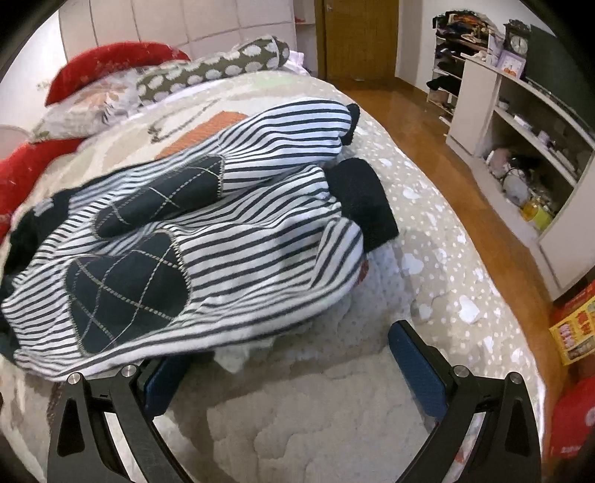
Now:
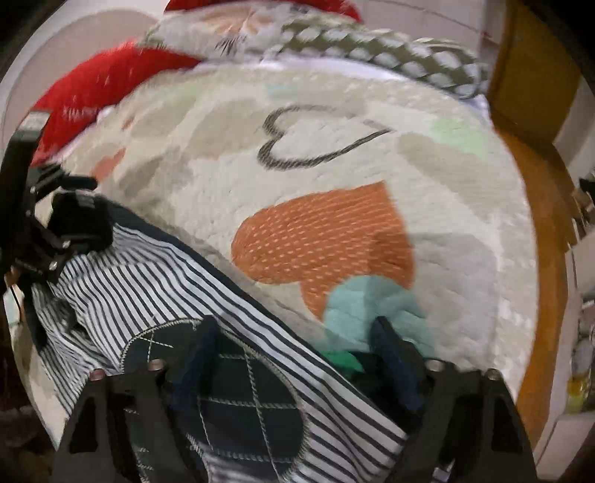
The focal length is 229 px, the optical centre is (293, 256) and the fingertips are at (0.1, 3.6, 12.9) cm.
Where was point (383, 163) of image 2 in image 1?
[221, 106]
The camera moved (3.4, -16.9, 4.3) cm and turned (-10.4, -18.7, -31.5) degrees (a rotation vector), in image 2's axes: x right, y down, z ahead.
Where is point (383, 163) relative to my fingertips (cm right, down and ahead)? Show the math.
Same point in image 1: (221, 106)
Lens distortion: too large to triangulate
Estimated depth ≈ 16.7 cm
Right of the camera ≈ 7.5 cm
Down from the camera ≈ -7.7 cm
Offset = (right, down, depth) - fingertips = (7.5, -7.7, 16.7) - (0.1, 3.6, 12.9) = (7.4, -11.3, 3.8) cm
Would closing now pinch that exact spot? no
